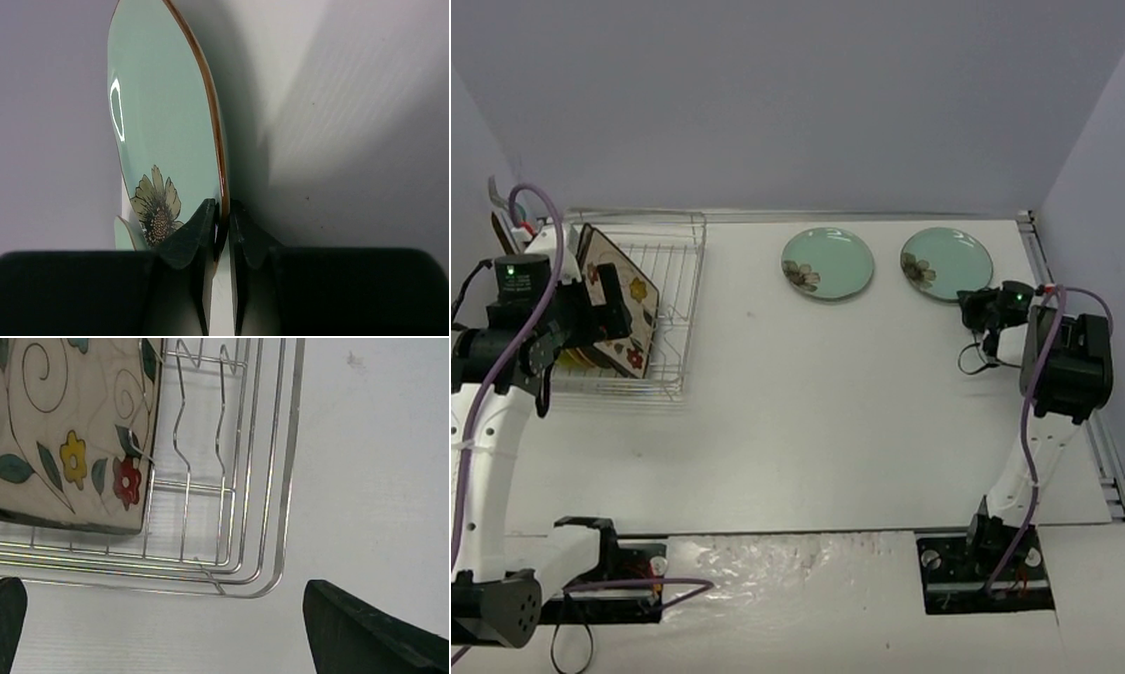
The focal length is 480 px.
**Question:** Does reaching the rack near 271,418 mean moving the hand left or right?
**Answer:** right

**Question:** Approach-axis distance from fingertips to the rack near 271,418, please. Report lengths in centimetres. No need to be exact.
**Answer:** approximately 27cm

